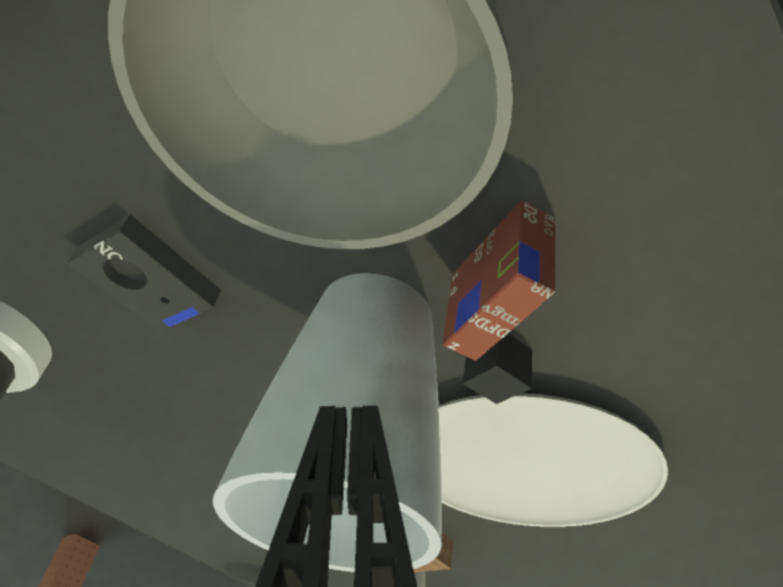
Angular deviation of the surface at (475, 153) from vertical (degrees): 13
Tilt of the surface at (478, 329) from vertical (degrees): 90
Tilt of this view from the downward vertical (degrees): 49
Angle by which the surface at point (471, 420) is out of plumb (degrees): 90
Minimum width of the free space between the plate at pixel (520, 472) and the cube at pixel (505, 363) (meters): 0.01
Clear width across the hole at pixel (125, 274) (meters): 0.02
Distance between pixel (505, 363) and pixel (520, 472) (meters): 0.15
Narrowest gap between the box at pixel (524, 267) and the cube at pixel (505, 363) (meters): 0.03
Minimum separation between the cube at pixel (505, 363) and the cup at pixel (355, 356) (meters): 0.02
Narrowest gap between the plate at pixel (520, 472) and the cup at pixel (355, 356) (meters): 0.04
